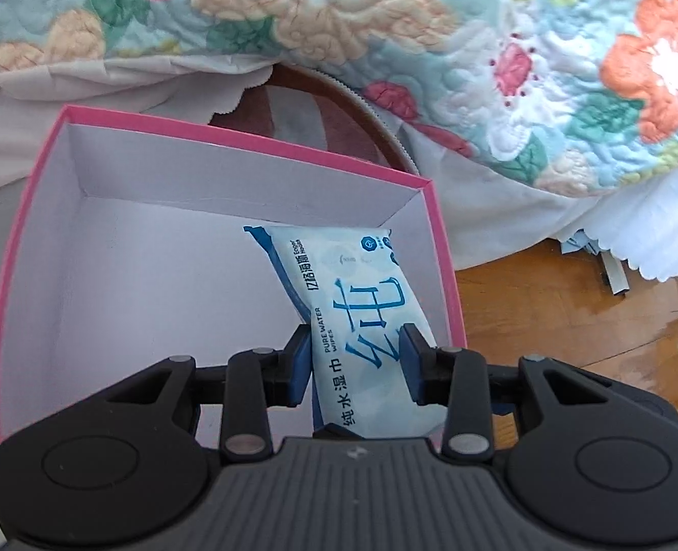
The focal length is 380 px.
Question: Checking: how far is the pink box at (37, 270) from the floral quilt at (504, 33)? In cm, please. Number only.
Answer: 34.4

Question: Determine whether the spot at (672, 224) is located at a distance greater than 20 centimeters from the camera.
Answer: Yes

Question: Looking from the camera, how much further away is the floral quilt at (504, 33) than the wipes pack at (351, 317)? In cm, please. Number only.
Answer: 5.3

